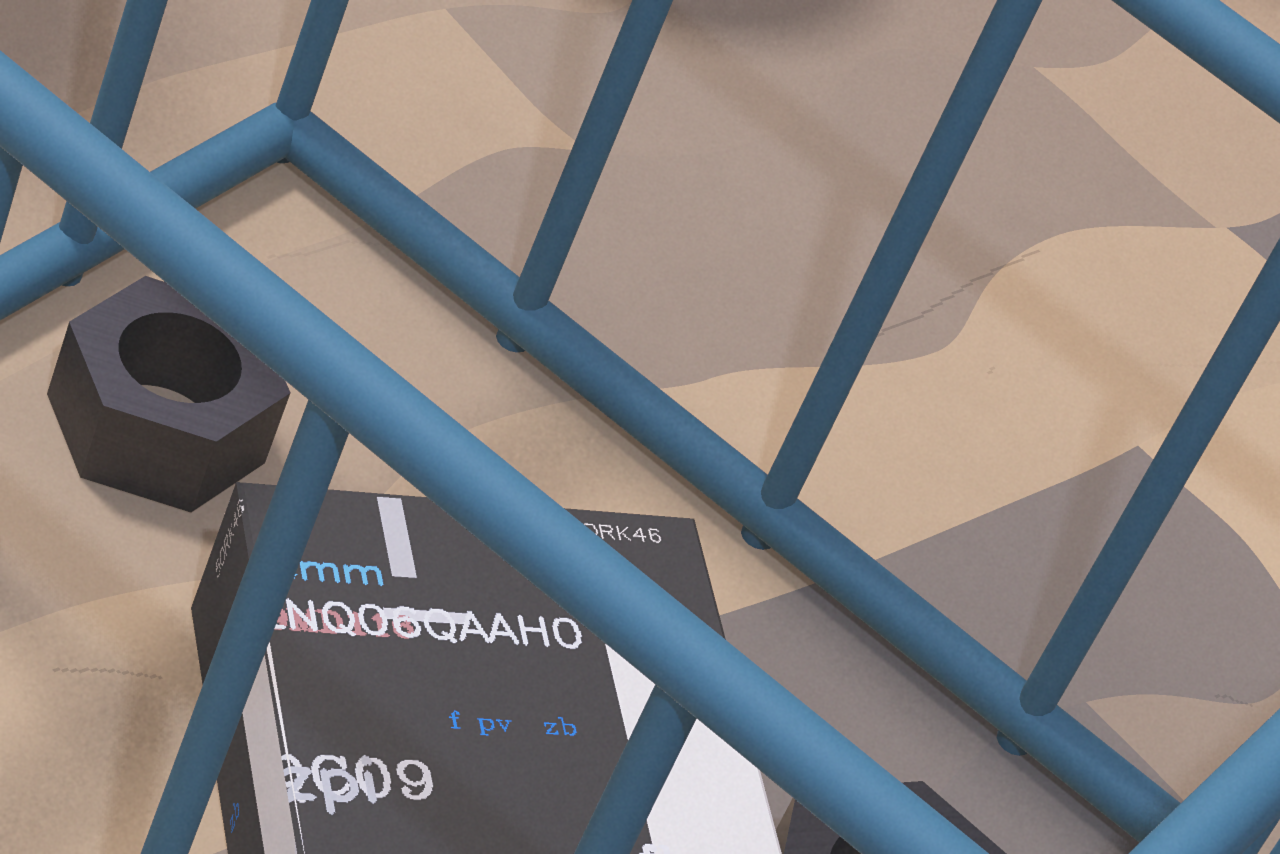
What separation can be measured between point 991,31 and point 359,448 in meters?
0.133

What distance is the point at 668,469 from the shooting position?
0.716m

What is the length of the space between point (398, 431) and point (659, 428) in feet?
0.702

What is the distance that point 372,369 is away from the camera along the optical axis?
1.643 feet

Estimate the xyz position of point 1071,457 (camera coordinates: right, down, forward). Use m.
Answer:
(0.077, 0.005, 0.751)

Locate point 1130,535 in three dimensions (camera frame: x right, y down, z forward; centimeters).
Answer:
(7.7, 1.7, 65.8)

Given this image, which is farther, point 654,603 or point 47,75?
point 47,75

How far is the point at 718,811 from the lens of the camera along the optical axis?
2.037ft

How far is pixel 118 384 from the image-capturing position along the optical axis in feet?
2.178

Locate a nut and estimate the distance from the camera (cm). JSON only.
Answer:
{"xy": [153, 426], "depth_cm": 66.1}

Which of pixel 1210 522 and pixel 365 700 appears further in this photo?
pixel 1210 522

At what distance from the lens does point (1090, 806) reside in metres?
0.691

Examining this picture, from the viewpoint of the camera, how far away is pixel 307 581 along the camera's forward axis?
2.058 feet

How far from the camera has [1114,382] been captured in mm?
769

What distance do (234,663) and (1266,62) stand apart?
179mm

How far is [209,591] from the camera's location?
0.648 m

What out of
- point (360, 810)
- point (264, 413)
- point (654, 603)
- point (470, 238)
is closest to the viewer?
point (654, 603)

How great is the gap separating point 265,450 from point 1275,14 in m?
0.283
